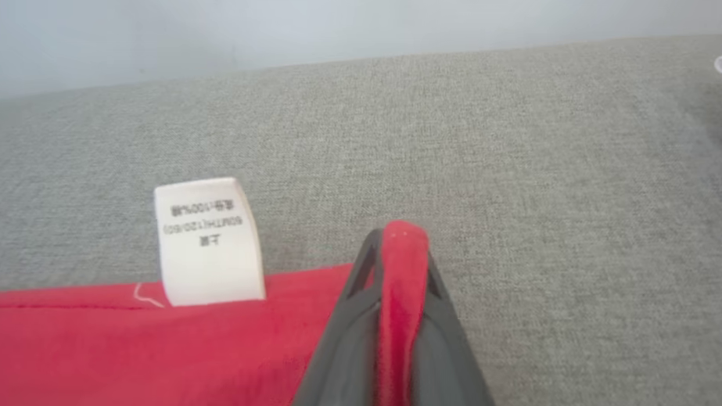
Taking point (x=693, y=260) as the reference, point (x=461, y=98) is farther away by 3.1 in.
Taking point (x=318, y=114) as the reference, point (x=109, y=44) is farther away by 8.6 in.
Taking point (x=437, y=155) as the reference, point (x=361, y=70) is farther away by 2.5 in.
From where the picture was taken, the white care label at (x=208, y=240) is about 4.6 in away.
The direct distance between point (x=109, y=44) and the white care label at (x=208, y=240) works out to 15.6 in.
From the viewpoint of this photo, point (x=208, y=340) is 4.6 in away.
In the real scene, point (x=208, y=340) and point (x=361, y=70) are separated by 6.5 in, point to point.
